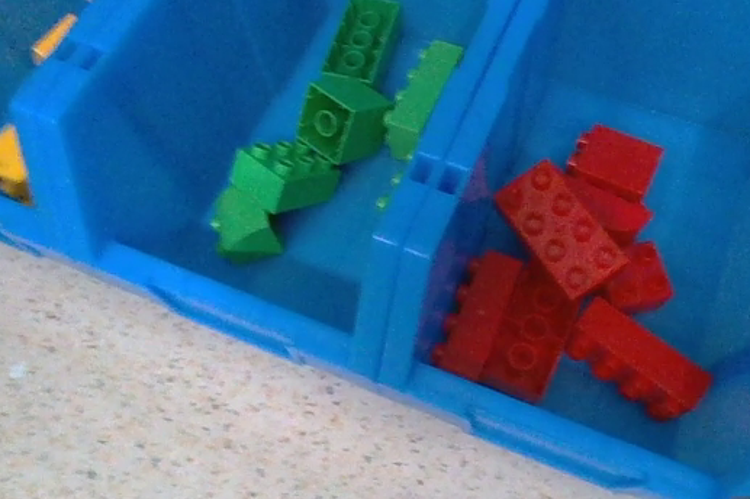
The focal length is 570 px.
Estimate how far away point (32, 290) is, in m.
0.312
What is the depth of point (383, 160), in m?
0.330
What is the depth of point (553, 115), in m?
0.337
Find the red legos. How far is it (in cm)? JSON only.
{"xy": [569, 285], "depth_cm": 25.7}
